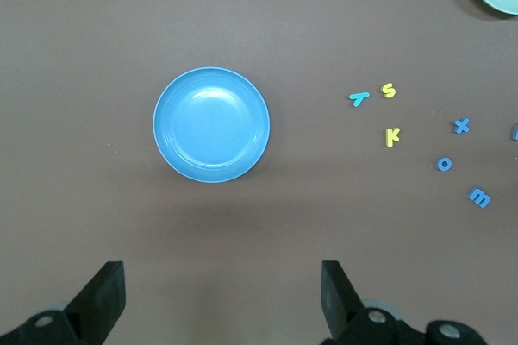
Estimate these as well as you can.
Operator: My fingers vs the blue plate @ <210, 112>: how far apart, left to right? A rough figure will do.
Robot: left by 2 inches
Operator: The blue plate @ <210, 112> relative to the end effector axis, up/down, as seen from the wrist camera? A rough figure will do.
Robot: up by 3 inches
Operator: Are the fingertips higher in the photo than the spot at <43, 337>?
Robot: yes
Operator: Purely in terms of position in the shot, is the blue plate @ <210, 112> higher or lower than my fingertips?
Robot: higher
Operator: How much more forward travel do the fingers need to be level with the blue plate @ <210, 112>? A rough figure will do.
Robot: 17 inches
